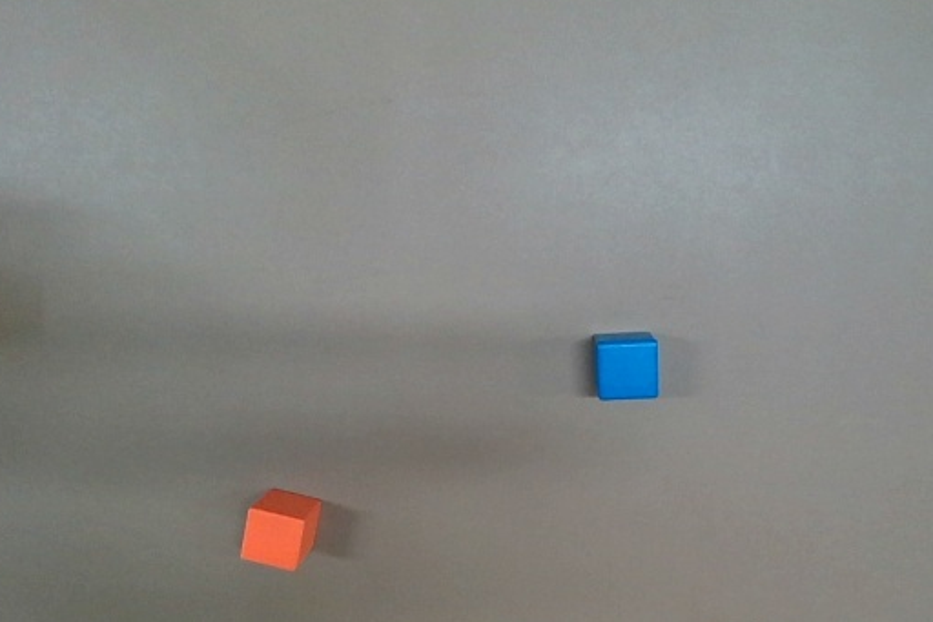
(1) To pick up the blue cube at pixel <625, 363>, how wide is it across? No need to be exact.
Solution: 6 cm wide.
(2) Distance from the orange cube at pixel <281, 531> to the blue cube at pixel <625, 363>? No need to be exact.
Solution: roughly 33 cm
